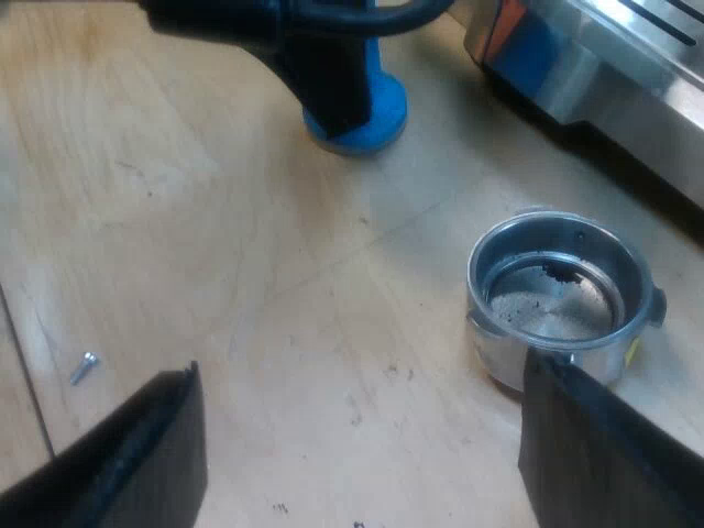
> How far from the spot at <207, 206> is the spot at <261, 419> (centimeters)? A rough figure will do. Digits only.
11
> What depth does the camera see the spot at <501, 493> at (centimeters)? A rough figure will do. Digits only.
22
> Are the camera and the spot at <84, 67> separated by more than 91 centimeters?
nope
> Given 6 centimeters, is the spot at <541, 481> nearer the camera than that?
nope
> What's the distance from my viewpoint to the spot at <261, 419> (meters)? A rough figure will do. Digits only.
0.24
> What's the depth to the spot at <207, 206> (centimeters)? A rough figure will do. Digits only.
31
